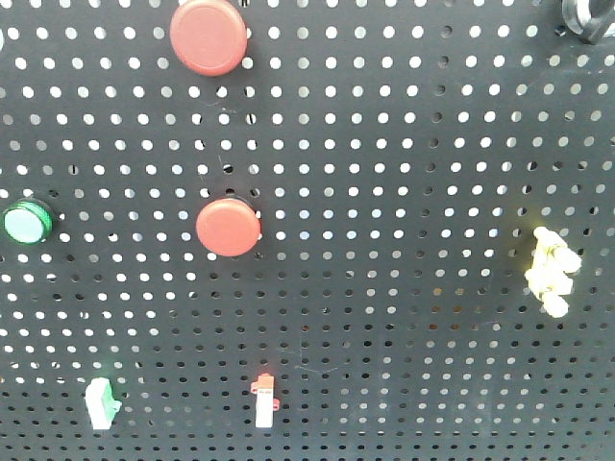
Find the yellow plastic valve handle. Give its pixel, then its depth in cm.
(549, 279), 30.0 cm
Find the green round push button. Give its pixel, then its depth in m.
(24, 222), 0.295 m
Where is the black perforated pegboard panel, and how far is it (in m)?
(400, 163), 0.294 m
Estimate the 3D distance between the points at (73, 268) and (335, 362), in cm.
20.3
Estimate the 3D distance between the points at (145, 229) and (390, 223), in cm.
16.2
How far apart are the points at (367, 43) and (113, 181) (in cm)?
17.5
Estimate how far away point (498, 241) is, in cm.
32.3
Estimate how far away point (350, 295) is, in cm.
33.9
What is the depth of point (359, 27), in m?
0.261
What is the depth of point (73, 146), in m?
0.289
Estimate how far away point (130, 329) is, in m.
0.350
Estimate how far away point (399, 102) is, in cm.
27.8
